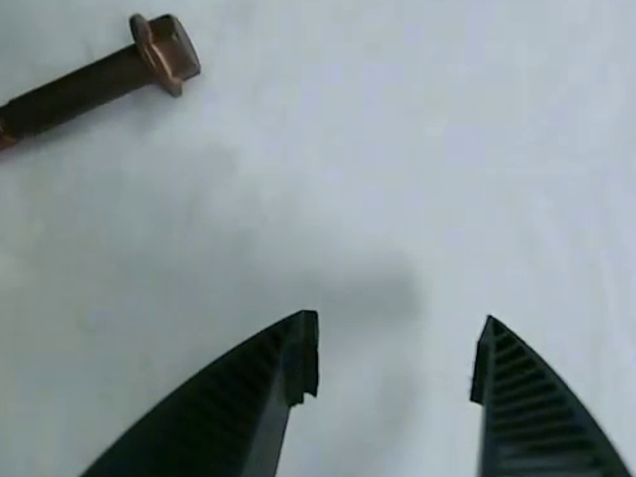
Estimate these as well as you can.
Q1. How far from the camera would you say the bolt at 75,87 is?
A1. Estimated at 143 millimetres.

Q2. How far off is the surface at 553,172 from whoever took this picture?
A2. 147 millimetres, roughly.

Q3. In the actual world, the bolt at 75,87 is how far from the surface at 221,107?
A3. roughly 34 millimetres

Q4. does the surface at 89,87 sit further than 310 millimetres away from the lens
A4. nope

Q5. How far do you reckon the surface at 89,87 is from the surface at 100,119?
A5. Roughly 11 millimetres.

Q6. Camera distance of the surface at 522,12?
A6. Its depth is about 150 millimetres.

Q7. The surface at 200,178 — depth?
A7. 151 millimetres or so.

